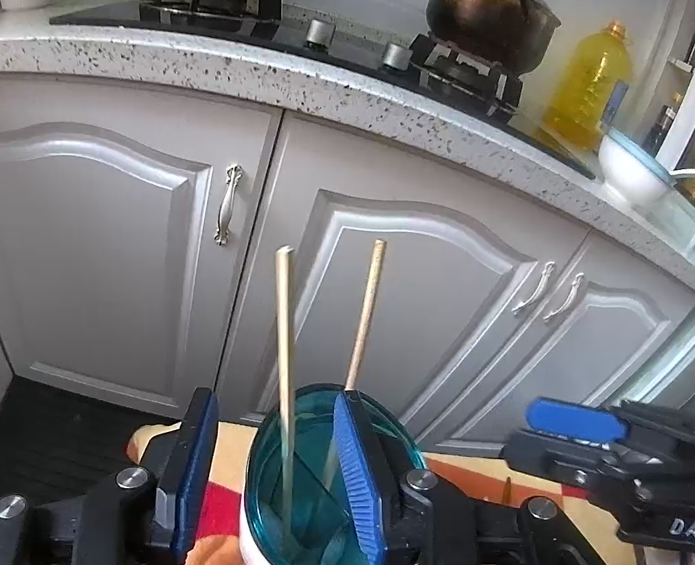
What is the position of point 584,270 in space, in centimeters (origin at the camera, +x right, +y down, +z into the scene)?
(37.2, -2.3, 56.6)

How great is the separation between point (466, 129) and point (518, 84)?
1.333 feet

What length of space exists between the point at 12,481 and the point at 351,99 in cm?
86.7

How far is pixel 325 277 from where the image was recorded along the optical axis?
1.781 feet

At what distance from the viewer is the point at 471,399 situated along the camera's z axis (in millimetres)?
771

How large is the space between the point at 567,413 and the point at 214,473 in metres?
0.270

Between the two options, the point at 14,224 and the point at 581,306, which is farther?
the point at 581,306

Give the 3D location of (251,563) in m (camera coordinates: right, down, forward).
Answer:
(-0.059, 0.197, 0.234)

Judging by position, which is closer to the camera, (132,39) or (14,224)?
(132,39)

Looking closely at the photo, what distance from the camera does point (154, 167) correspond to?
41.4cm

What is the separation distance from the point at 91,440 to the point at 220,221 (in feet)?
1.907

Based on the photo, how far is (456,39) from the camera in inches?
22.46

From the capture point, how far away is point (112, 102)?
353 millimetres

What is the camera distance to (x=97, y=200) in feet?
1.408

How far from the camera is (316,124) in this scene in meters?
0.405

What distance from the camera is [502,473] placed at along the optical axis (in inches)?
16.11

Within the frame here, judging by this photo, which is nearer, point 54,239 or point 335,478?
point 335,478
